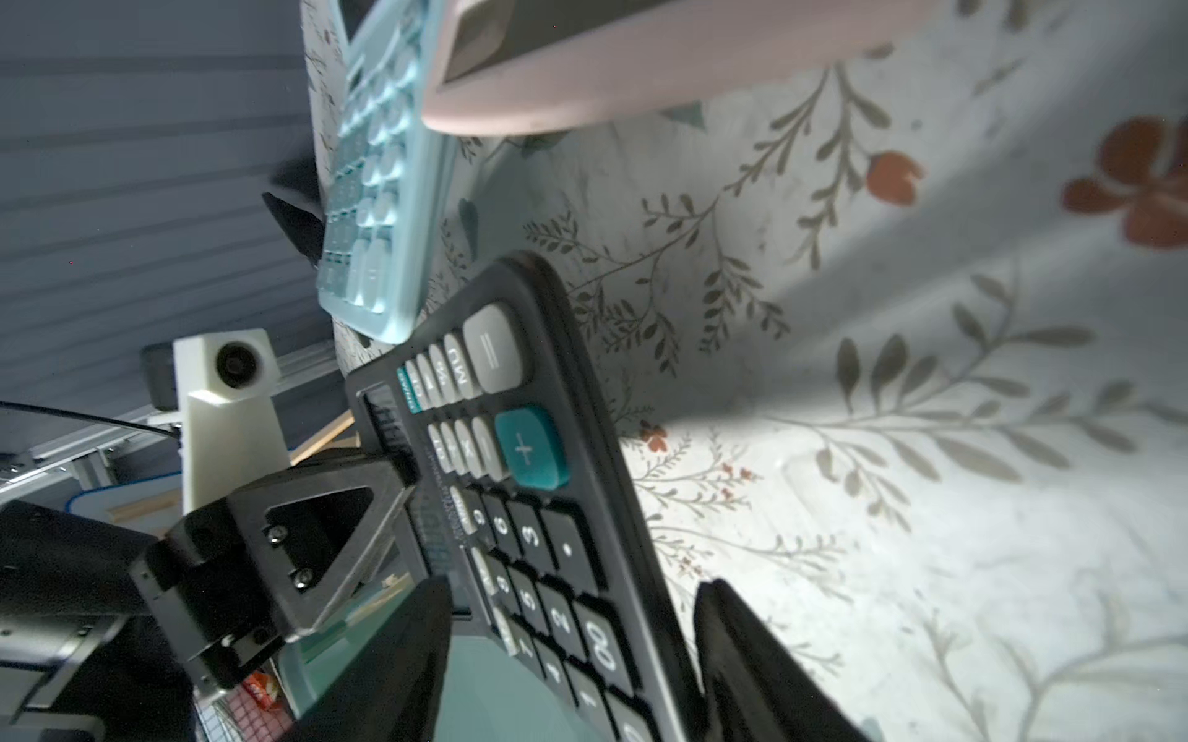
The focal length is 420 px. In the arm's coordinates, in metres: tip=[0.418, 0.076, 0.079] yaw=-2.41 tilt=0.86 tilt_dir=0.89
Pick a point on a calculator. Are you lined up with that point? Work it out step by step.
Calculator: at (393, 161)
Spot straight below the gripper: (741, 450)
Error right in the image: about -0.114 m
Error up in the image: about 0.071 m
Image right, in the arm's axes = (cos(yaw), sin(yaw)) = (cos(-2.41), sin(-2.41)) = (-0.744, -0.668)
Image up, in the arm's axes = (-sin(yaw), cos(yaw)) = (0.668, -0.744)
Move = error right * image right + error up * image up = -0.114 * (-0.744, -0.668) + 0.071 * (0.668, -0.744) = (0.132, 0.023) m
Target = tip + move = (0.418, 0.076) + (0.132, 0.023) = (0.550, 0.099) m
Distance to move = sqrt(0.132^2 + 0.023^2) = 0.134 m
Lined up (within 0.02 m)? 0.134 >= 0.02, so no
